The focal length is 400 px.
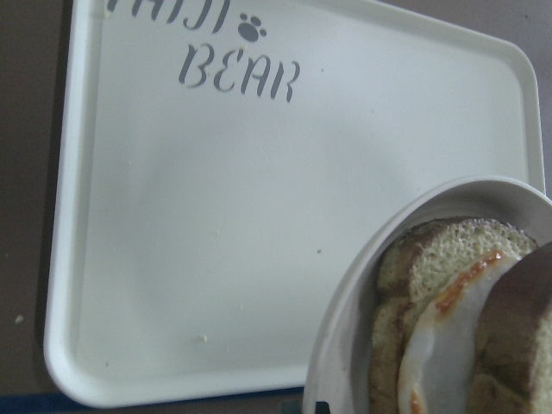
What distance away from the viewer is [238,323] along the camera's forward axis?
25.0 cm

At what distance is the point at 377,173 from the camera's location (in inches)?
11.87

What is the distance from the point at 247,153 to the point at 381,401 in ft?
0.546

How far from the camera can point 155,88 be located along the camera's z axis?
248 millimetres

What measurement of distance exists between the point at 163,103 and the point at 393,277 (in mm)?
172

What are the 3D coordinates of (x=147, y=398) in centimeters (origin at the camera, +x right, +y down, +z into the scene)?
(-7.0, 10.3, 21.9)

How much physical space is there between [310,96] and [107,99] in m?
0.135

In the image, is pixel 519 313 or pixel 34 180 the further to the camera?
pixel 34 180

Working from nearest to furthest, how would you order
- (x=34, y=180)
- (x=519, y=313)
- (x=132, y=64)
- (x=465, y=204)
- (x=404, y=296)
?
(x=519, y=313)
(x=404, y=296)
(x=465, y=204)
(x=34, y=180)
(x=132, y=64)

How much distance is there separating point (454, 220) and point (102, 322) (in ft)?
0.620

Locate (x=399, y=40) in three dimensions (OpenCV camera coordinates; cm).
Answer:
(10.0, -13.7, 32.4)

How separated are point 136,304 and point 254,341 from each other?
0.249ft

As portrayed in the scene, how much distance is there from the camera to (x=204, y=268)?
0.246 meters

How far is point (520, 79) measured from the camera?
373 mm

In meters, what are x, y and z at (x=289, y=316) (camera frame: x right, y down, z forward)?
(0.008, 0.071, 0.263)

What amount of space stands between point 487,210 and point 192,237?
6.48 inches

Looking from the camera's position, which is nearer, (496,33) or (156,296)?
(156,296)

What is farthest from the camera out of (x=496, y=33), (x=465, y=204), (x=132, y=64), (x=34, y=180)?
(x=496, y=33)

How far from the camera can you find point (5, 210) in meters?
0.212

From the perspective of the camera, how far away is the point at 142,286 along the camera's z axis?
0.232m

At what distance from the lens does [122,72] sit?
0.241 metres

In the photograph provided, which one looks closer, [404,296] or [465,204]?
[404,296]

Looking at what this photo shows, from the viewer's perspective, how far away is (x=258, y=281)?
0.258 metres
